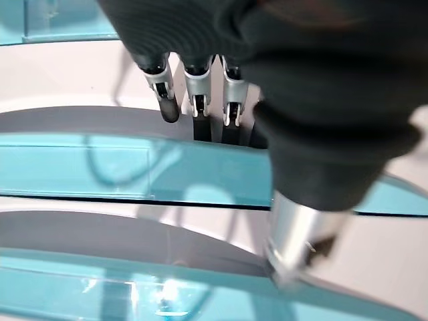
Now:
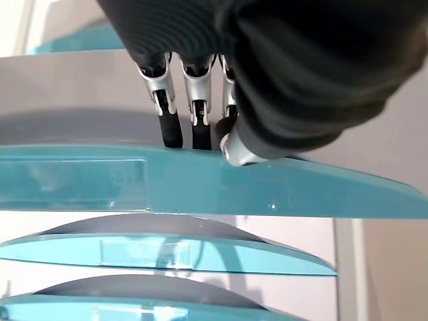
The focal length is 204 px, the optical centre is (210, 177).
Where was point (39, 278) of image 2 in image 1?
out of view
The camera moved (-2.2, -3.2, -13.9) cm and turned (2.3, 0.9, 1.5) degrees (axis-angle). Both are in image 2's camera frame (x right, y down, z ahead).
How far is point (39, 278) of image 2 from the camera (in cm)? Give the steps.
Match in image 1: out of view, so can't triangulate
Depth by eye ~ 21.0 cm
